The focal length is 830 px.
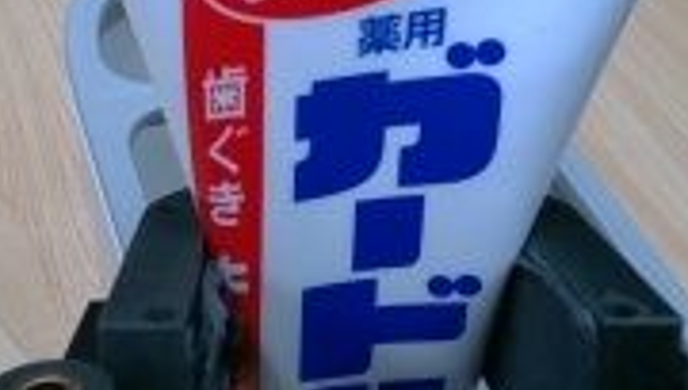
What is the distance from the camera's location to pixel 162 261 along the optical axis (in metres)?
0.080

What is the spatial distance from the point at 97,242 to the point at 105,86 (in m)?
0.137

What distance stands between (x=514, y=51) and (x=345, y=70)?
0.044ft

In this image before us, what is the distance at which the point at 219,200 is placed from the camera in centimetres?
7.4

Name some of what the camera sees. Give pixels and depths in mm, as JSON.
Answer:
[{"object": "white toothpaste tube", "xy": [395, 116], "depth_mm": 70}]

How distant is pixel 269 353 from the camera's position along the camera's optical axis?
0.275ft

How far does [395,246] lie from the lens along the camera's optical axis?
7.8 centimetres

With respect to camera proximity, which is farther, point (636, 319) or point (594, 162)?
point (594, 162)

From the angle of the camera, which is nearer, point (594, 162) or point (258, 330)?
point (258, 330)

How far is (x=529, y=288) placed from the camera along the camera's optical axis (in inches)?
3.27

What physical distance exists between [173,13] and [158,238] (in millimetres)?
29

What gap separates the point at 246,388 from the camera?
0.087 m

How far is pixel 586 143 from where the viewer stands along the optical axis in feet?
1.036

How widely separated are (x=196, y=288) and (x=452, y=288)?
25 millimetres

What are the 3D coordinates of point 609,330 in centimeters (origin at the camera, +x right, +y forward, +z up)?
(2.2, 7.2, -1.1)

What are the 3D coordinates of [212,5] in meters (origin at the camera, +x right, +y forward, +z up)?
(-0.010, 0.061, 0.014)

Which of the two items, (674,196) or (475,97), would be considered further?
(674,196)

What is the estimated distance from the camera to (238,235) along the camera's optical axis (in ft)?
0.250
